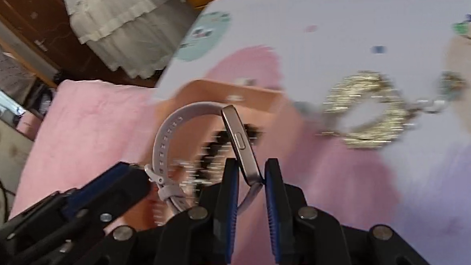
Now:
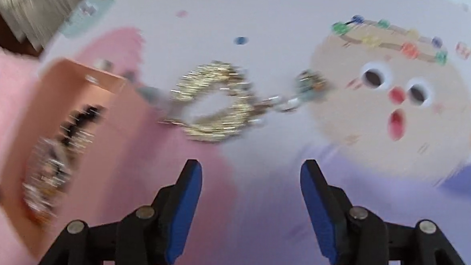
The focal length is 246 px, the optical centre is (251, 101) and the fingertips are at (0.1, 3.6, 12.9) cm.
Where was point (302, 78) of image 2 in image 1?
[443, 79]
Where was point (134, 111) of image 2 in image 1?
[290, 124]
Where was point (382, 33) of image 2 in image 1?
out of view
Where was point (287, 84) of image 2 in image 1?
[429, 87]
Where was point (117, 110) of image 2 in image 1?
[277, 124]
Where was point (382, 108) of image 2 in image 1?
out of view
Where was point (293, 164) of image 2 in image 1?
[445, 163]
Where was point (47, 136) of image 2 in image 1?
[184, 158]
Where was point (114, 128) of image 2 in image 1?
[274, 142]
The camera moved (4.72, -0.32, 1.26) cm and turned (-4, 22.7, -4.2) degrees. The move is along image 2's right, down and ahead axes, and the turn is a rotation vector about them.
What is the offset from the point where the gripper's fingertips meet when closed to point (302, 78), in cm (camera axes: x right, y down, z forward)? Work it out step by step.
In image 1: (443, 79)
Lens distortion: too large to triangulate
Depth by eye ≈ 19.0 cm
Right of the camera = (x - centre x) × depth / focal length = (302 - 251) × 19.0 / 246 = 3.9 cm
Down from the camera = (y - centre y) × depth / focal length = (78 - 101) × 19.0 / 246 = -1.8 cm
From the fingertips = (right, down, depth) - fingertips = (3.9, -1.8, 19.0) - (0.1, 3.6, 12.9) = (3.8, -5.4, 6.1) cm
If I closed now, would that point be between the fingertips? no
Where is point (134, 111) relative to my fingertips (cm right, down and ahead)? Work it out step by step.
In image 1: (290, 124)
Lens distortion: too large to triangulate
Depth by eye ≈ 18.6 cm
Right of the camera ≈ -9.6 cm
Down from the camera ≈ 0.8 cm
From the fingertips = (right, down, depth) - fingertips = (-9.6, 0.8, 18.6) - (0.1, 3.6, 12.9) = (-9.7, -2.8, 5.7) cm
If I closed now, would that point be between the fingertips? no
